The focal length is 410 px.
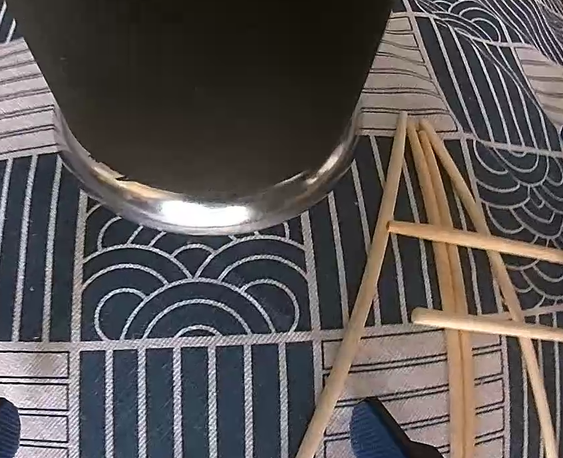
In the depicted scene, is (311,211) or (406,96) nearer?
(311,211)

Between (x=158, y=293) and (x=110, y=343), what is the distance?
0.080 ft

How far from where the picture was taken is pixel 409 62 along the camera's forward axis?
0.207 metres

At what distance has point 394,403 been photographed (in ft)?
0.451

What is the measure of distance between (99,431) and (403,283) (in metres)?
0.124

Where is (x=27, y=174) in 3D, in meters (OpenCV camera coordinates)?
(-0.102, -0.026, 0.144)

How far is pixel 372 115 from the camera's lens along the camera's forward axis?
0.185 meters

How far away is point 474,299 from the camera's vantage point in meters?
0.159

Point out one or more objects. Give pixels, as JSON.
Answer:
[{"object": "tall black utensil cup", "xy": [197, 20]}]

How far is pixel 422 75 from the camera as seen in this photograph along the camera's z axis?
0.672 ft

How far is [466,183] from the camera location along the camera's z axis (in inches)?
7.13

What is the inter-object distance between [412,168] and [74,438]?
6.83 inches

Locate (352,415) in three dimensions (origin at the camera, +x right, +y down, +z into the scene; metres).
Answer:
(0.028, 0.064, 0.132)

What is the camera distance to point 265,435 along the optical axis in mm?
125

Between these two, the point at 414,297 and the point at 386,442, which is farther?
the point at 414,297

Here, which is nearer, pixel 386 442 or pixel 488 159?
pixel 386 442

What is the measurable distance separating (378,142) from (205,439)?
14.0cm

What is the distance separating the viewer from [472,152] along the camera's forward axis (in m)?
0.190
